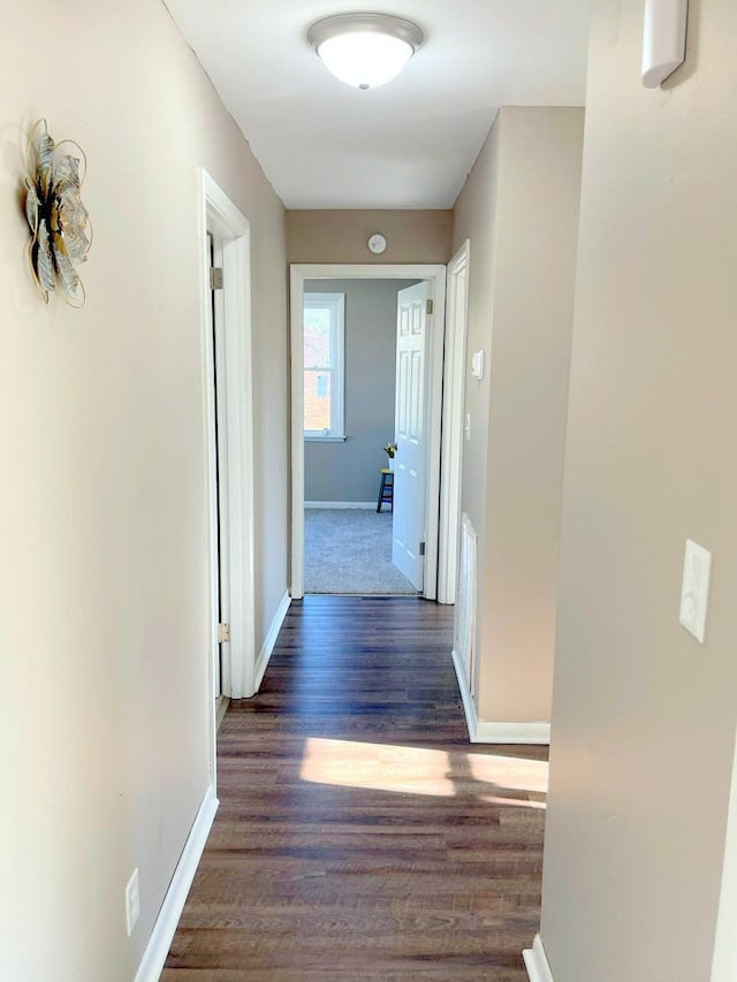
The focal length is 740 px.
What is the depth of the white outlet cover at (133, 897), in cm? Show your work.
Edges: (132, 872), (132, 934)
True span ≈ 14.0 cm
Span in the image = 934 − 872 = 62 px
Depth = focal length × true span / span in the image = 740 × 14.0 / 62 = 167.1 cm
